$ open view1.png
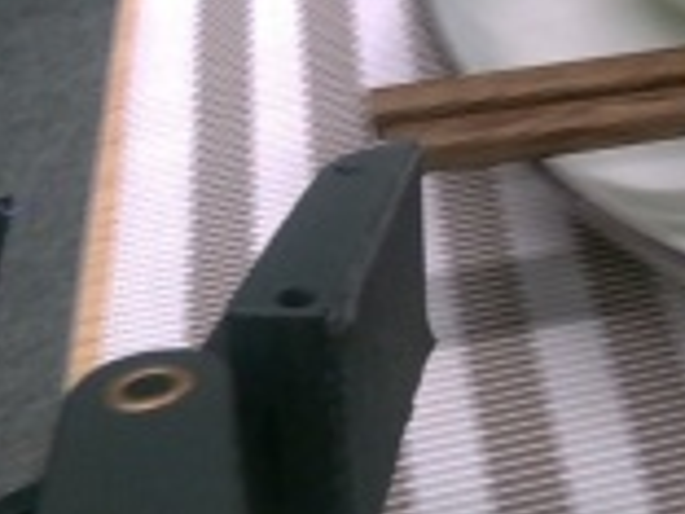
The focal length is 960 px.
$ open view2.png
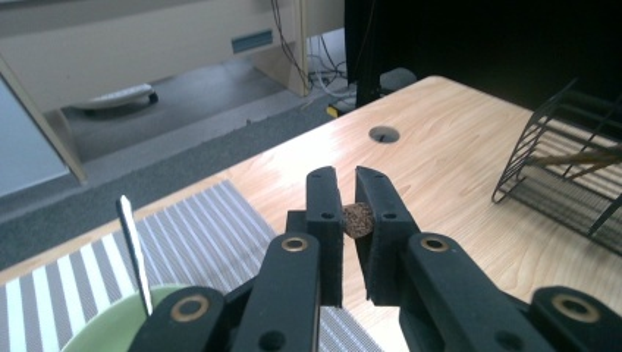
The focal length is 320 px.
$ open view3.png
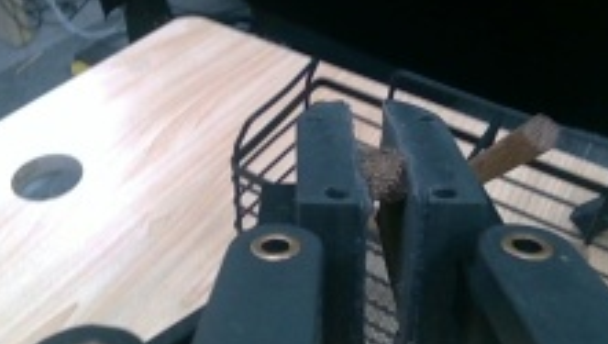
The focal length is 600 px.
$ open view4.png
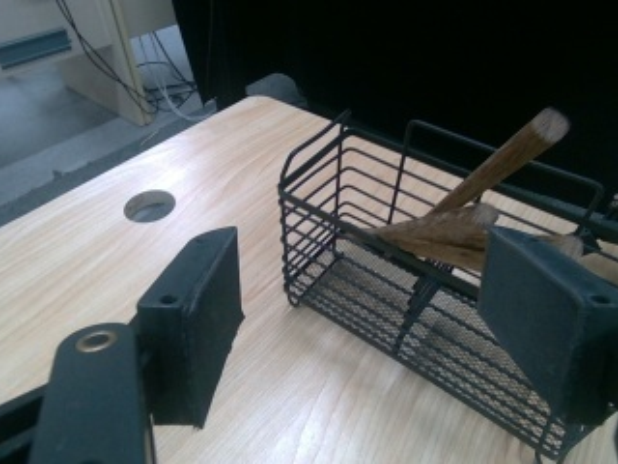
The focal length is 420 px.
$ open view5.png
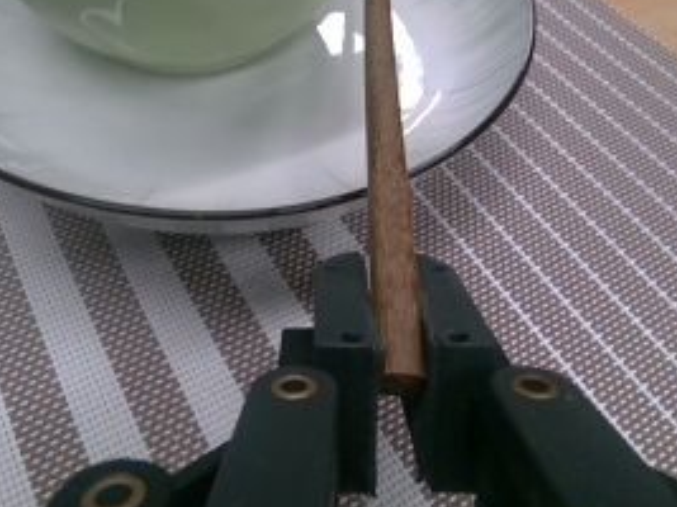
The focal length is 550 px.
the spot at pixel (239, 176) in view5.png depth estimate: 5.8 inches
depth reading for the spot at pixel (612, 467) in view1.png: 5.6 inches
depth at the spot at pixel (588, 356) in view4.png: 2.6 inches
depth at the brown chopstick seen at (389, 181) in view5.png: 3.8 inches
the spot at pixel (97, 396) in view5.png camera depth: 4.6 inches
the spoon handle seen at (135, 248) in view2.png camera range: 9.4 inches
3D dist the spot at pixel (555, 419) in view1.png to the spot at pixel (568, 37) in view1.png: 3.1 inches
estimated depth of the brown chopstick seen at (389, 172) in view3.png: 3.6 inches
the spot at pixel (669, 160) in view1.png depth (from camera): 6.3 inches
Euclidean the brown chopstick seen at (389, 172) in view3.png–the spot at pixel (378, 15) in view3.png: 53.2 inches
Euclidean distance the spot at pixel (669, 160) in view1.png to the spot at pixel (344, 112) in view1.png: 2.6 inches
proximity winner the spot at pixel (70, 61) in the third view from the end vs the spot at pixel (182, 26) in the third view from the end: the spot at pixel (182, 26) in the third view from the end
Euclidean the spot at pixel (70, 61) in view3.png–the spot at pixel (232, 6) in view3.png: 18.6 inches
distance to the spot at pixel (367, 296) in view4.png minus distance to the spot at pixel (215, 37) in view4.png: -39.4 inches
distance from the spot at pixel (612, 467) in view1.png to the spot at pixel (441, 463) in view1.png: 1.0 inches
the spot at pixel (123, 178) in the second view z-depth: 52.5 inches
